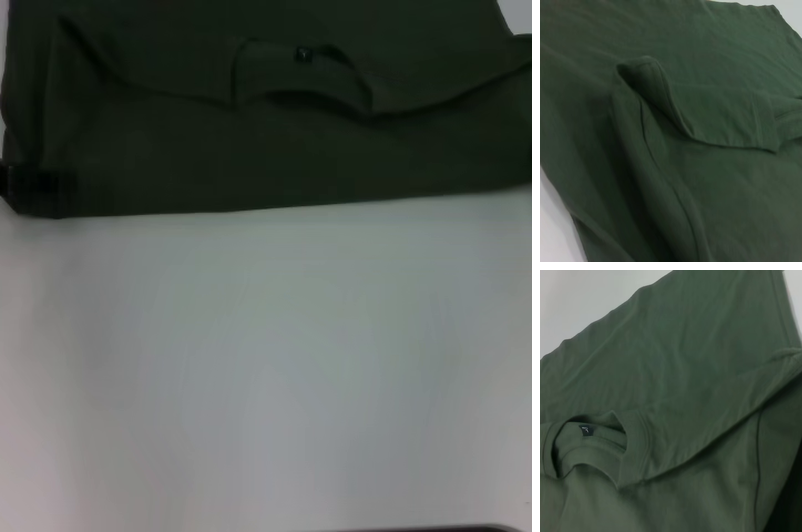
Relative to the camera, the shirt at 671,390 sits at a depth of 351mm.
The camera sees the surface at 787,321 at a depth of 306mm.
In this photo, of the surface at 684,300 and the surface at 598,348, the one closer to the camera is the surface at 684,300.
